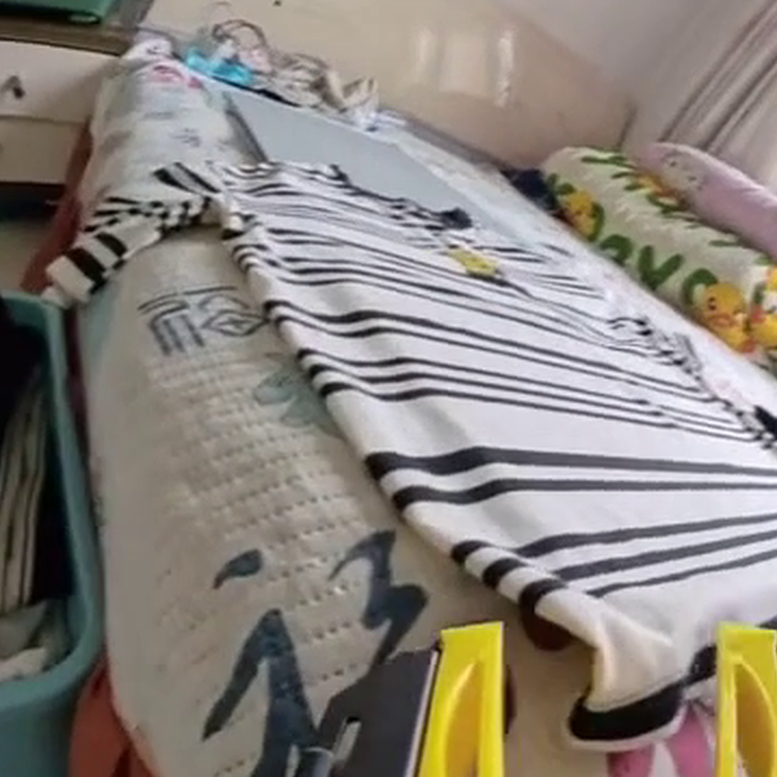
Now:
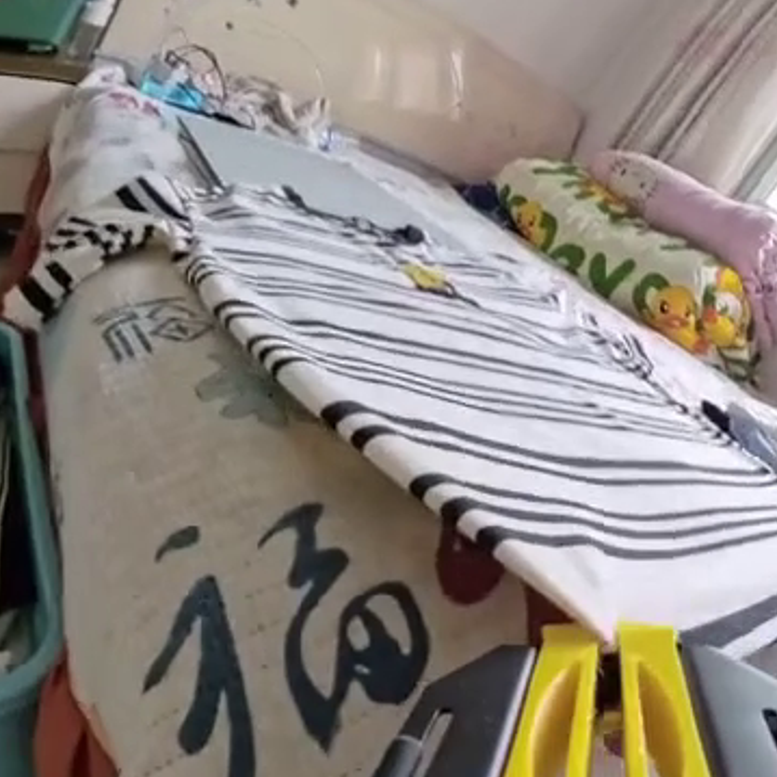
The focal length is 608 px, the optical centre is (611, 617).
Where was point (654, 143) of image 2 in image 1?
[704, 136]
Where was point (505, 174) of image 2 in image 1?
[553, 162]
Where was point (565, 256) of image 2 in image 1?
[614, 247]
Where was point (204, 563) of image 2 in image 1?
[268, 595]
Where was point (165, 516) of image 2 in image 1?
[223, 536]
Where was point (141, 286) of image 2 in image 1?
[191, 272]
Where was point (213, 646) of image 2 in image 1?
[282, 692]
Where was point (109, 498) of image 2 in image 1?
[158, 510]
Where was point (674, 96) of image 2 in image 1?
[726, 89]
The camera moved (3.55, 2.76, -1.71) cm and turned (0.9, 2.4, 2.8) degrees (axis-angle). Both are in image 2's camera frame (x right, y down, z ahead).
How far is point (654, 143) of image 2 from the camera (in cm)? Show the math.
In image 1: (704, 136)
Lens distortion: too large to triangulate
Depth by eye ~ 295.8 cm
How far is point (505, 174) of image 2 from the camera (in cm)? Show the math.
In image 1: (553, 162)
Lens distortion: too large to triangulate
Depth by eye ~ 257.9 cm
